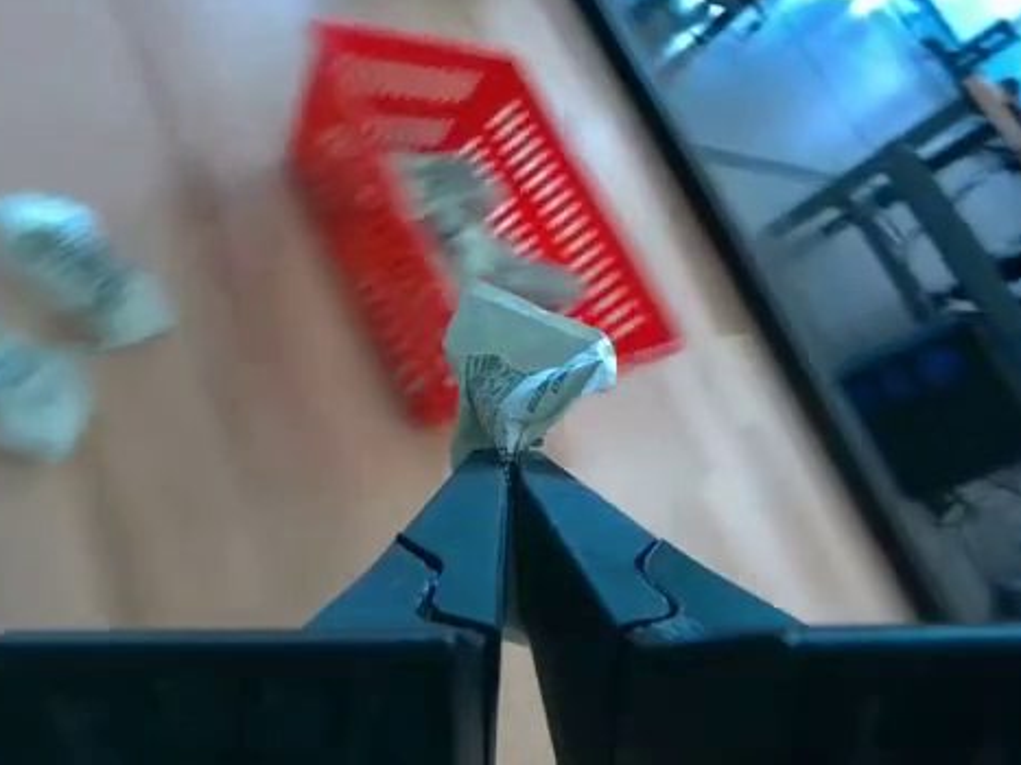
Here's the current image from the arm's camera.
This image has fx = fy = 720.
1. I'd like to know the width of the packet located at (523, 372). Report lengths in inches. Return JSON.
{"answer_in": 1.0}
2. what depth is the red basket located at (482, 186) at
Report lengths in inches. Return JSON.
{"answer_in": 11.7}
